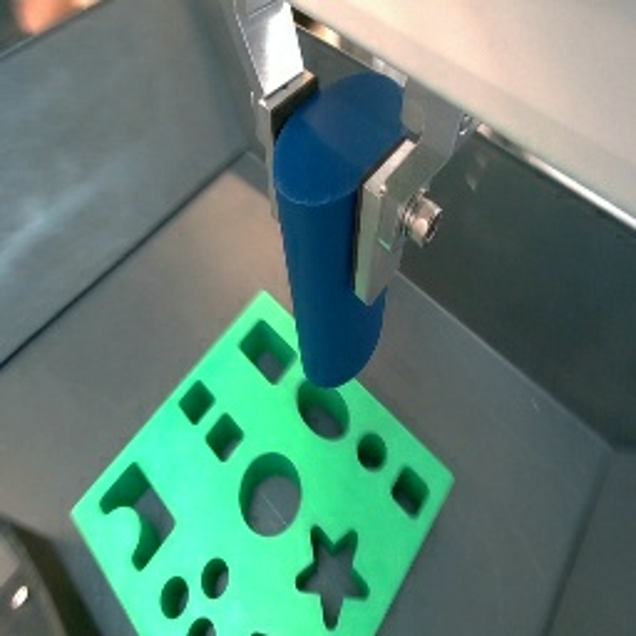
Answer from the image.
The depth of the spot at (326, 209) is 0.110 m.
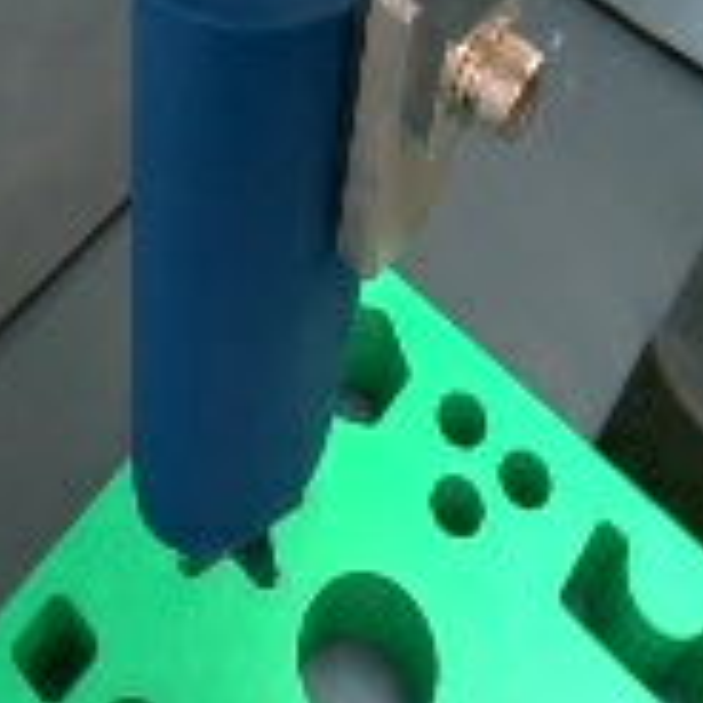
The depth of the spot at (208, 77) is 0.118 m.
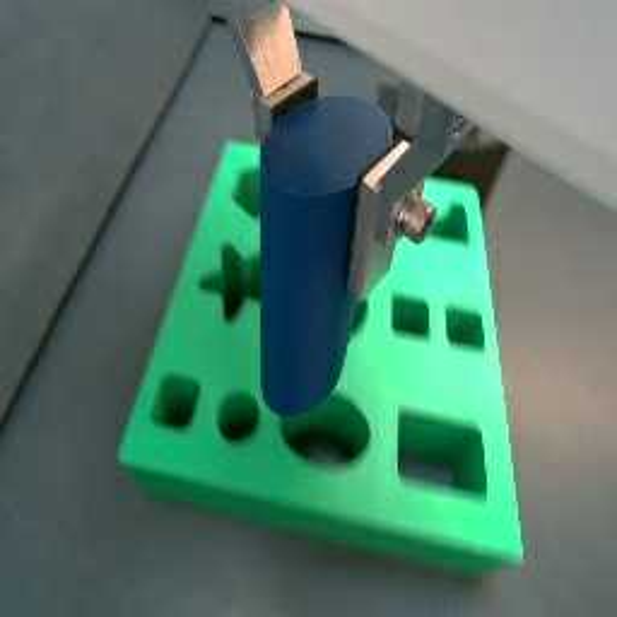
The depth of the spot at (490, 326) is 0.268 m.
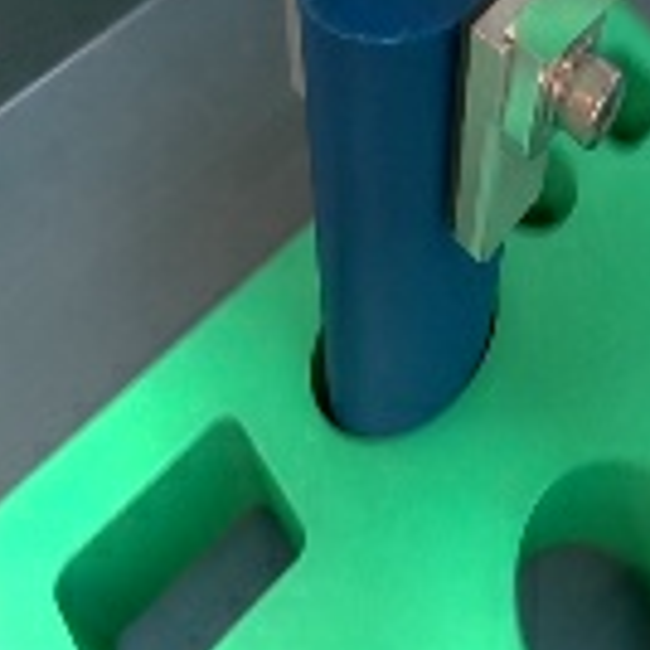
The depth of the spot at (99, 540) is 0.188 m.
